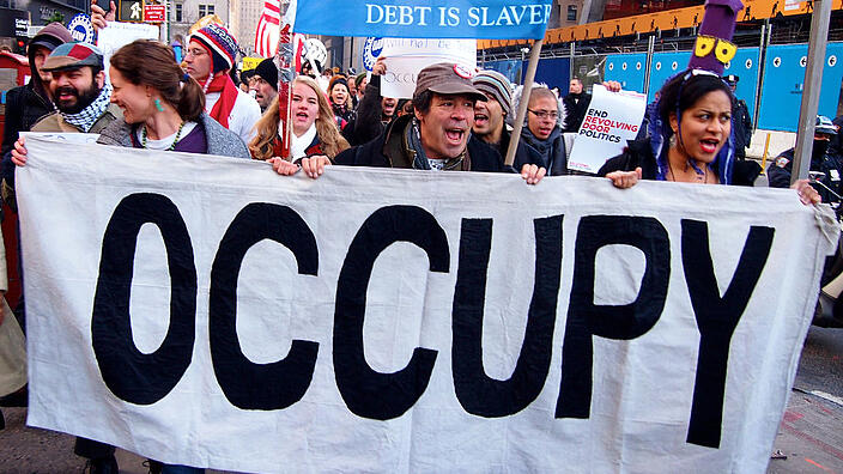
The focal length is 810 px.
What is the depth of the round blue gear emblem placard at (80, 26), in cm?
894.5
